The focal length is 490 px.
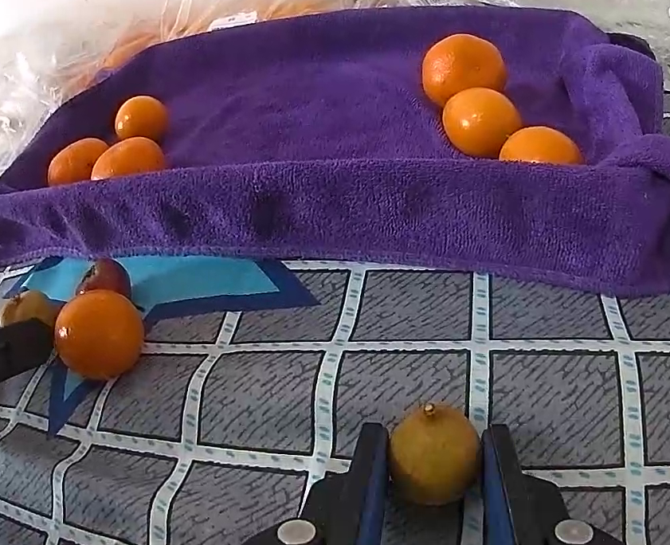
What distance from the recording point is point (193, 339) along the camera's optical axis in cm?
16.9

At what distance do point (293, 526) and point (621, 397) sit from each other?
0.306 feet

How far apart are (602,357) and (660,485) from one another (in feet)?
0.135

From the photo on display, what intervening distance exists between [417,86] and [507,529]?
9.50 inches

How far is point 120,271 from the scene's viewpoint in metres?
0.185

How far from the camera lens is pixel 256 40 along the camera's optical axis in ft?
1.090

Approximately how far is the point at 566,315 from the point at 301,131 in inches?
6.62

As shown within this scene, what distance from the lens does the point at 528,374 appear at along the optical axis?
0.413 feet

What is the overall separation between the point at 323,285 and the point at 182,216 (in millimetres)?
65

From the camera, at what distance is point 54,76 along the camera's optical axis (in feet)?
1.180

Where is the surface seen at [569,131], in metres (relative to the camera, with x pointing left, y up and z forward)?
(-0.108, 0.070, 0.208)

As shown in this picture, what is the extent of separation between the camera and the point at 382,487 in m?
0.098

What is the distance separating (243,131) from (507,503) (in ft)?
0.778

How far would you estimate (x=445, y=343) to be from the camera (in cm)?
14.0

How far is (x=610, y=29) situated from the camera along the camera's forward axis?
0.301 m

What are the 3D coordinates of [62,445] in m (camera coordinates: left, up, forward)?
(0.098, -0.056, 0.145)

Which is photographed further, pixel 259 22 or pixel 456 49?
pixel 259 22

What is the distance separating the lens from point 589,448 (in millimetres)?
107

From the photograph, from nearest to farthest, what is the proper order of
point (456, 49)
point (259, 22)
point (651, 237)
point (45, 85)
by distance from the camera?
point (651, 237) → point (456, 49) → point (259, 22) → point (45, 85)

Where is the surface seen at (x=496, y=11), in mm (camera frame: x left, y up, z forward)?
(-97, 174, 278)

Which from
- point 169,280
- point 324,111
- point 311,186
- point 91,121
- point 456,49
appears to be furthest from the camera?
point 91,121

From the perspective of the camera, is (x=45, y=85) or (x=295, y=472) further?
(x=45, y=85)

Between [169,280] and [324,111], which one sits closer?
[169,280]
